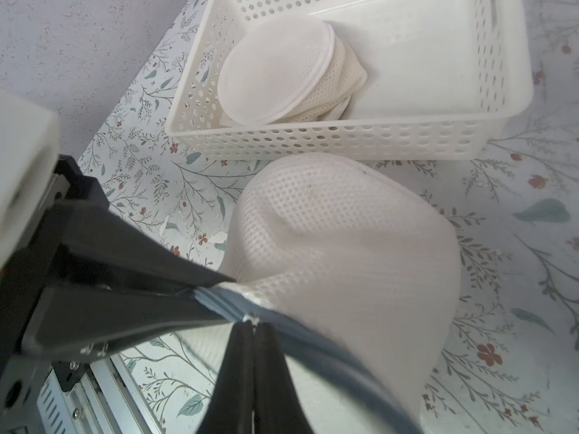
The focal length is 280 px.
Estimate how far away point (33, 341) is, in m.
0.097
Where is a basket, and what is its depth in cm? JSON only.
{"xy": [421, 4], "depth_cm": 34.2}
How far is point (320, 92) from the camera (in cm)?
30.4
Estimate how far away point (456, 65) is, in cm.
29.6
